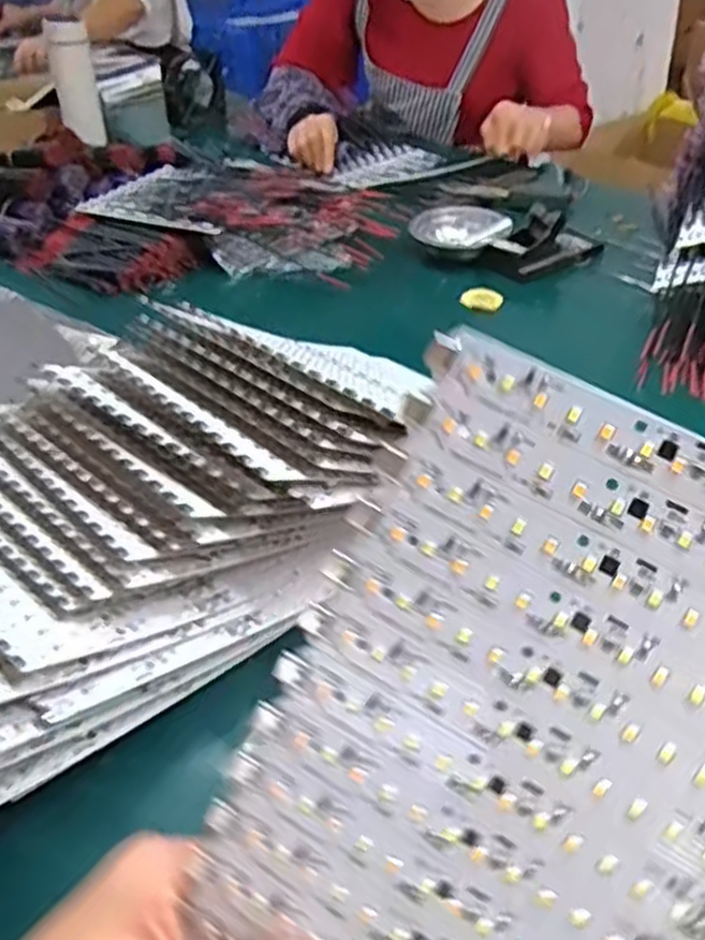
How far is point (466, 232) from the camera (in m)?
1.151
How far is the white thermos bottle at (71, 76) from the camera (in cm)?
139.9
